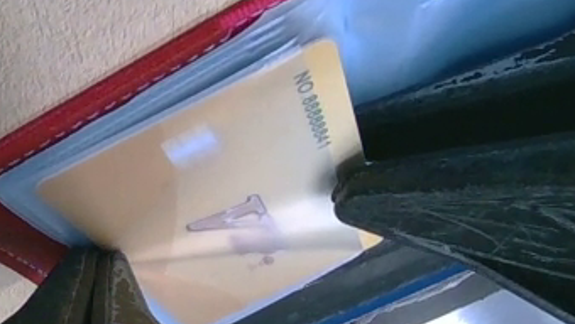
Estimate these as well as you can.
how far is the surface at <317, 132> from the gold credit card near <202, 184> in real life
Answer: roughly 2.3 cm
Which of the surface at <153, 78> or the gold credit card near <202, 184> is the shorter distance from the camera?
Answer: The surface at <153, 78>, it seems.
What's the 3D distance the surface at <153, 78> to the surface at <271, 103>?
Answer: Best guess: 2.2 cm.
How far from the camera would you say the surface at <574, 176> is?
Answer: Estimated at 12.8 cm.
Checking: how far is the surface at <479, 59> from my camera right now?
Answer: 14.5 cm or so.
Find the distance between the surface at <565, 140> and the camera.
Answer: I'd estimate 13.1 cm.
